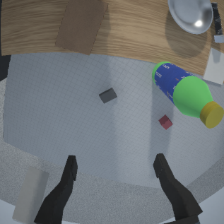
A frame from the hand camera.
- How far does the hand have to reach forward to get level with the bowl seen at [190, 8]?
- ~0.174 m
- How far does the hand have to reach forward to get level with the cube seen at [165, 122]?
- ~0.163 m
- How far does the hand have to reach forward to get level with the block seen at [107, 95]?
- ~0.172 m
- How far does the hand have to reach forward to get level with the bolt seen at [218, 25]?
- ~0.159 m
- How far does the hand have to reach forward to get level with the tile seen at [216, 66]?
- ~0.179 m
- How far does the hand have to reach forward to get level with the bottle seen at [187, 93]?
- ~0.062 m
